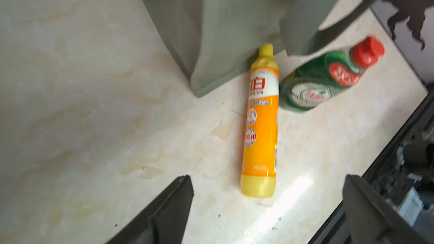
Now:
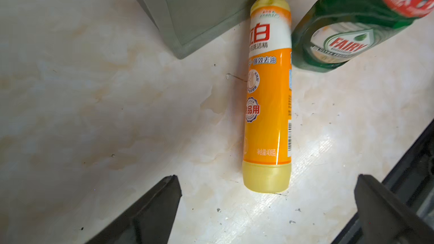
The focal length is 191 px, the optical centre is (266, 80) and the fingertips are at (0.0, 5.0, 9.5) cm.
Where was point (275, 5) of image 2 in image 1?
[269, 66]
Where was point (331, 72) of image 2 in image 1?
[306, 113]
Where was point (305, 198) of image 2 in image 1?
[285, 210]
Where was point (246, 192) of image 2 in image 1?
[241, 202]
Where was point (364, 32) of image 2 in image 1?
[324, 89]
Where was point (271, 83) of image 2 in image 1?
[265, 119]
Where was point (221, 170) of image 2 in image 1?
[223, 184]
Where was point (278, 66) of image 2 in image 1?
[269, 107]
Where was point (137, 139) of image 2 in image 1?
[163, 156]
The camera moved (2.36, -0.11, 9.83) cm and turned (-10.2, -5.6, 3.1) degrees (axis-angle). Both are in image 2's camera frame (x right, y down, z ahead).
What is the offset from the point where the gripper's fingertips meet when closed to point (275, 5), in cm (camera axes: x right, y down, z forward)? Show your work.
Same point in image 1: (269, 66)
Lens distortion: small, but non-square pixels can throw off triangulation
Estimated depth ≈ 21.2 cm
Right of the camera ≈ 1.1 cm
Down from the camera ≈ -7.7 cm
Offset = (right, down, depth) − fingertips = (1.1, -7.7, 21.2) − (0.0, 5.0, 9.5) = (1.1, -12.7, 11.7) cm
Between the fingers? no
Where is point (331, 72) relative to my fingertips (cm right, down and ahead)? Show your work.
Same point in image 1: (306, 113)
Lens distortion: small
With the camera's turn undone = (306, 113) rotated by (10.2, 5.6, -3.1) degrees = (326, 76)
Disparity in x = 326 − 331 = -5 px, too small to triangulate
Estimated depth ≈ 28.9 cm
Right of the camera = (x − centre x) × depth / focal length = (331 − 266) × 28.9 / 191 = 9.8 cm
Down from the camera = (y − centre y) × depth / focal length = (72 − 80) × 28.9 / 191 = -1.2 cm
Offset = (right, down, depth) − fingertips = (9.8, -1.2, 28.9) − (0.0, 5.0, 9.5) = (9.8, -6.2, 19.4) cm
Between the fingers? no
